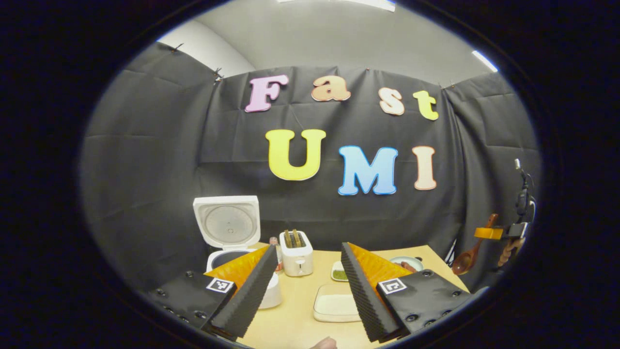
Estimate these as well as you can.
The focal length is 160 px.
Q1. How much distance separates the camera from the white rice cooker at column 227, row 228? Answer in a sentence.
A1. Seen from the camera, the white rice cooker at column 227, row 228 lies at a depth of 53.5 cm.

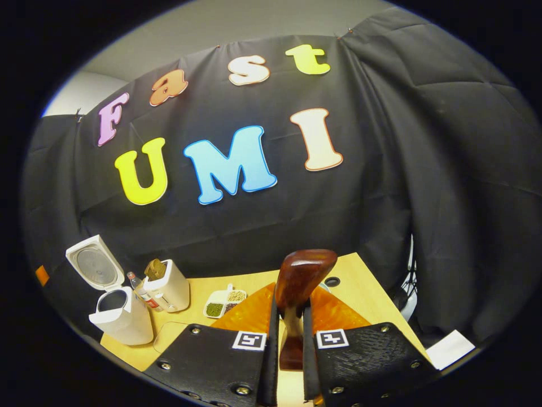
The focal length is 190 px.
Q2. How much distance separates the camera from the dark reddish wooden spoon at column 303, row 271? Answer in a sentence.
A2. Seen from the camera, the dark reddish wooden spoon at column 303, row 271 lies at a depth of 8.0 cm.

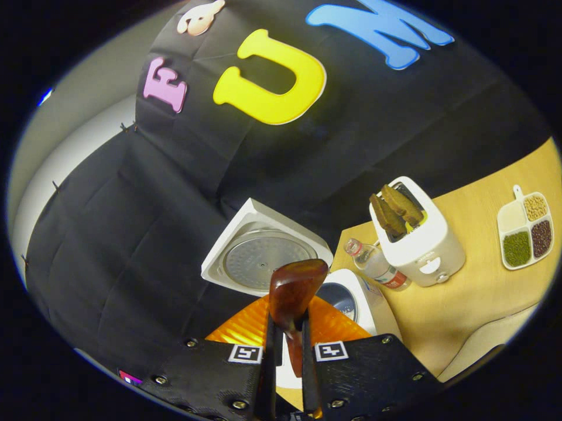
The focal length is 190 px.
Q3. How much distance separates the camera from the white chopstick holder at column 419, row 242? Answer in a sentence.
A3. Seen from the camera, the white chopstick holder at column 419, row 242 lies at a depth of 22.5 cm.

